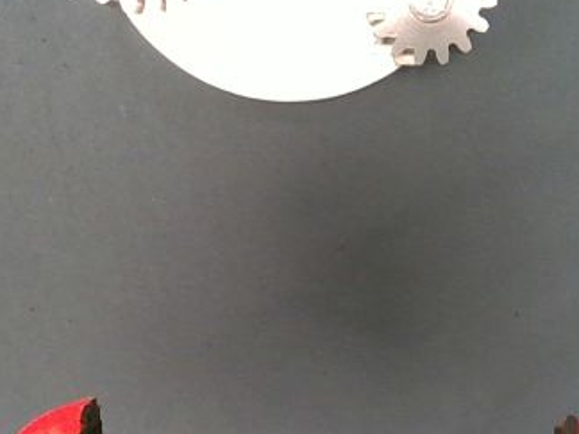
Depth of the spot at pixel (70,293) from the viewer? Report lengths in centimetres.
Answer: Approx. 27.6 cm
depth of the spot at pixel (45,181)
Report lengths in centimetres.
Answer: Approx. 26.4 cm
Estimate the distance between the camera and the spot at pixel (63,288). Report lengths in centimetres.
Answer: Approx. 27.5 cm
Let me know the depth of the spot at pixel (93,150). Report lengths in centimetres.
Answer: Approx. 26.4 cm
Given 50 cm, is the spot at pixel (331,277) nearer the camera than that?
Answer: Yes
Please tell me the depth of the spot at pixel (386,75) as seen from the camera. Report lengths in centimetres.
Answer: Approx. 26.8 cm
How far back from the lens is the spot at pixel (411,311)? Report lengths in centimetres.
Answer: Approx. 29.4 cm
